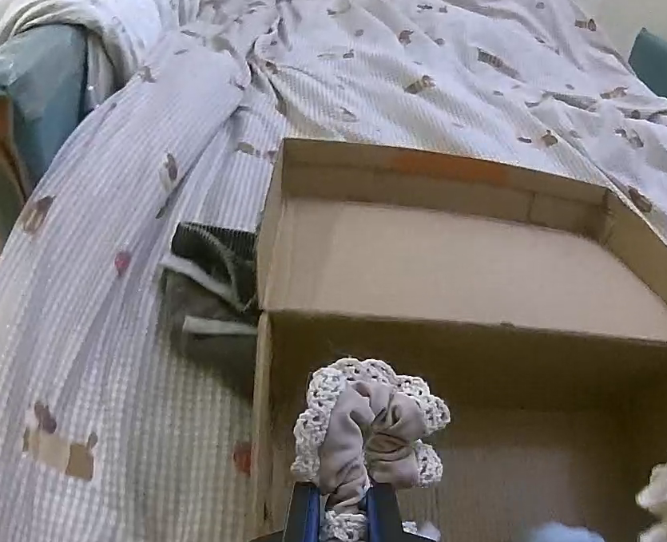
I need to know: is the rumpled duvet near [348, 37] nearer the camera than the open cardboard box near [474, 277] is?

no

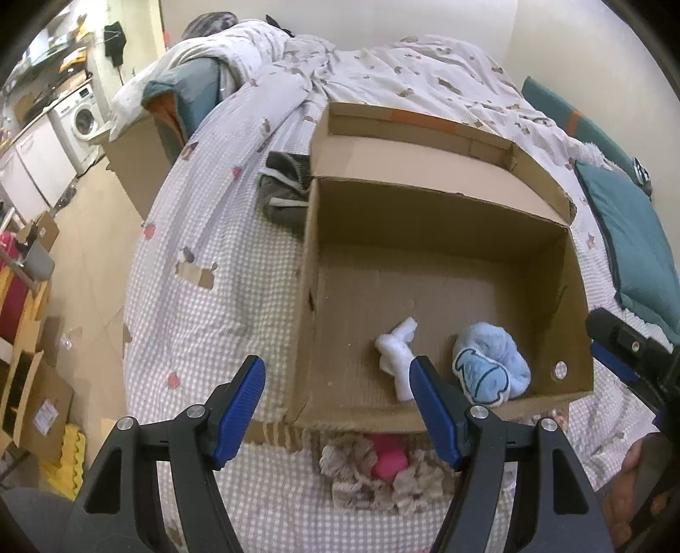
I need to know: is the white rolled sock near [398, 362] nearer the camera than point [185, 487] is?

no

